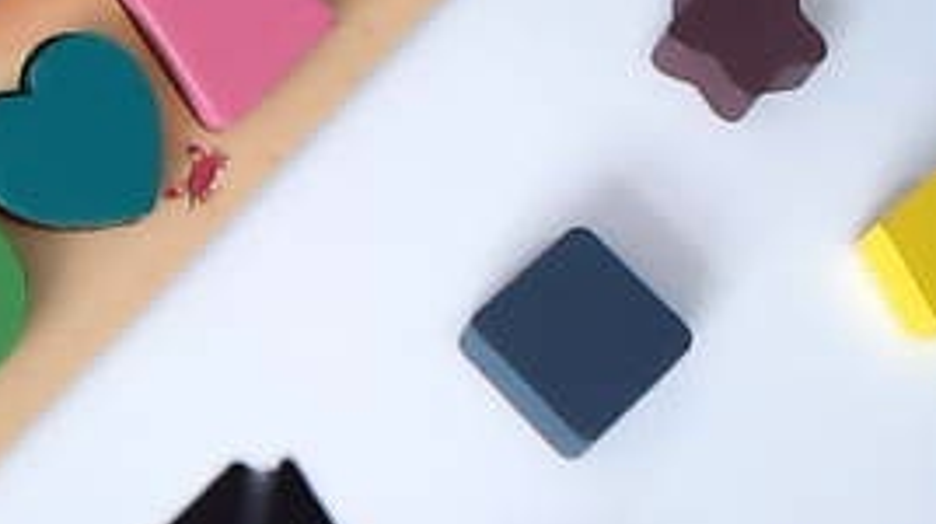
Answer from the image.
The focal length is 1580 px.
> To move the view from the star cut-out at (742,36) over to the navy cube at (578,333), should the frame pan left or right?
left
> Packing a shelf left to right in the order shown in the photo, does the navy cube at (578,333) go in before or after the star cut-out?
before
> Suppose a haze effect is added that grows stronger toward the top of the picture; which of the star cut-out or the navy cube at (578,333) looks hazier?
the star cut-out
